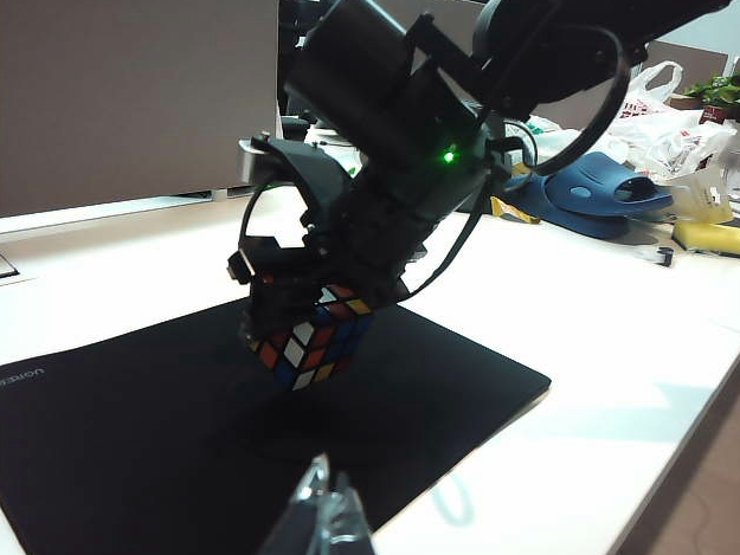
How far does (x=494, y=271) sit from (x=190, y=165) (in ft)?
1.509

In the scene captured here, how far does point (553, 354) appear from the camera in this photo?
49.8 centimetres

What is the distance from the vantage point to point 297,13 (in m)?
2.071

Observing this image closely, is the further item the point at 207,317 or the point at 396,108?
the point at 207,317

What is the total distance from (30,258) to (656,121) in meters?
1.052

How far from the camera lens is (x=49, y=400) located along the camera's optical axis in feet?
1.224

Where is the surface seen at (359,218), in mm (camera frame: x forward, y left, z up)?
(305, 6, 34)

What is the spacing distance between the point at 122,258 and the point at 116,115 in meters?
0.203

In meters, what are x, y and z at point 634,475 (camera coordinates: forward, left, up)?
(0.361, -0.178, -0.133)

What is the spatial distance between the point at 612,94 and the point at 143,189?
66.3 centimetres

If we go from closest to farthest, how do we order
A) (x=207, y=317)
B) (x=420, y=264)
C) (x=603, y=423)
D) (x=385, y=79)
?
(x=385, y=79) → (x=603, y=423) → (x=207, y=317) → (x=420, y=264)

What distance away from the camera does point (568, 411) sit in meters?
0.419

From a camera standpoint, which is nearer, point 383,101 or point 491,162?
point 383,101

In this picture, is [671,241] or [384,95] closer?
[384,95]

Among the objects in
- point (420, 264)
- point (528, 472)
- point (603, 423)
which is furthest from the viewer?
point (420, 264)

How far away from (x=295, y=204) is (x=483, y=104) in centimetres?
63.2

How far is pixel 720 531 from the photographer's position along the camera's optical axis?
3.285 feet

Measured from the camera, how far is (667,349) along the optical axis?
52.8cm

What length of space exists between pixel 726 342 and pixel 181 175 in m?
0.714

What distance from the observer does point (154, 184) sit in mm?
760

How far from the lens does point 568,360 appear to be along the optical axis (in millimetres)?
492

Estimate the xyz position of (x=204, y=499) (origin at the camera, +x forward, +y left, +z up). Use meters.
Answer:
(0.307, 0.094, -0.126)

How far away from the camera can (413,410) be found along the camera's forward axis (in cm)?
39.9
